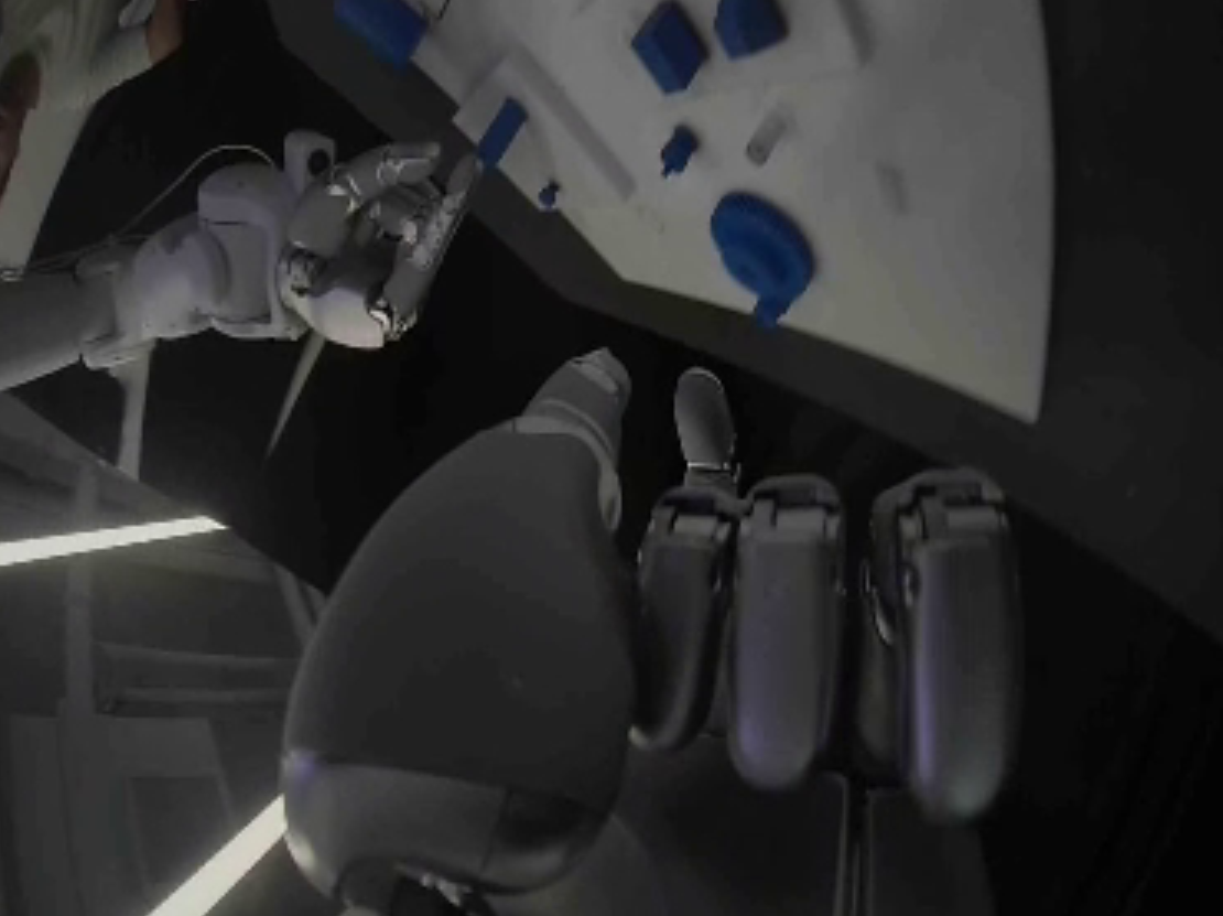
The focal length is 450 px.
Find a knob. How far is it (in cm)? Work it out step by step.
Pixel: (761, 252)
Edge pixels: (726, 195), (797, 298)
Apparent span = sqrt((797 - 726)^2 + (298 - 195)^2) = 125 px
Real span: about 6.1 cm
Distance = focal length * real span / apparent span = 450 * 6.1 / 125 = 22.0 cm
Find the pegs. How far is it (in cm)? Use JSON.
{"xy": [748, 18], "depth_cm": 9.9}
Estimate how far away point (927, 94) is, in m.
0.10
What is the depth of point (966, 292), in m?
0.15
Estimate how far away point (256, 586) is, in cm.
245.1
